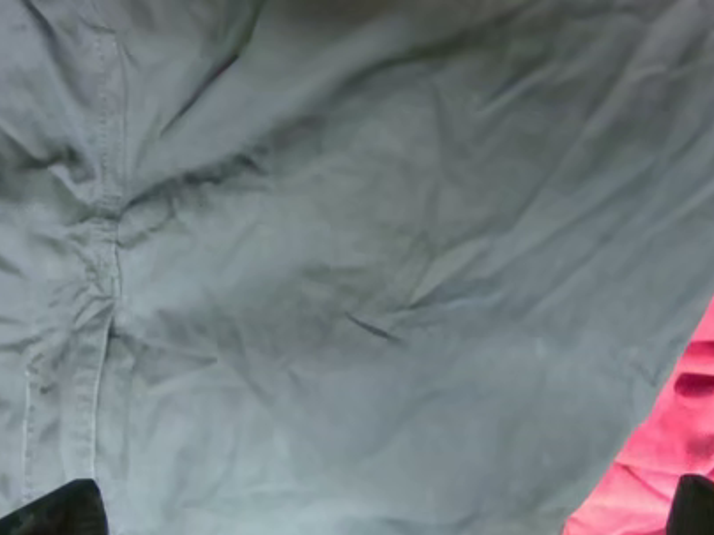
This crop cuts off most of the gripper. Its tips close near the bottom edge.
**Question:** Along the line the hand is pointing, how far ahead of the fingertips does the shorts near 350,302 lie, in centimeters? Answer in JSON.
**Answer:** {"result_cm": 18.1}

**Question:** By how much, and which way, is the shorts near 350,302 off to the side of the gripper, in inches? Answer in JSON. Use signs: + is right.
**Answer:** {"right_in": -0.6}

